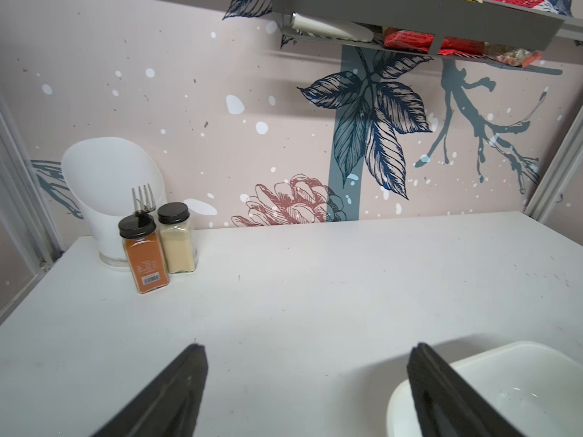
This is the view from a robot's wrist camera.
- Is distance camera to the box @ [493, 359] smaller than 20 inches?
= Yes.
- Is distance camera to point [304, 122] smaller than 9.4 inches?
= No.
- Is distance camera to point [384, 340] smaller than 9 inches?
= No.
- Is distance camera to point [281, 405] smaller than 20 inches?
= Yes.
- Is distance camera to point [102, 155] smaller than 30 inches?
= Yes.
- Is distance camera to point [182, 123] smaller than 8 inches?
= No.
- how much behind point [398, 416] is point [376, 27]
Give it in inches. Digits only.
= 2.9
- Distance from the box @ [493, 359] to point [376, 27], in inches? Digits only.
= 15.5
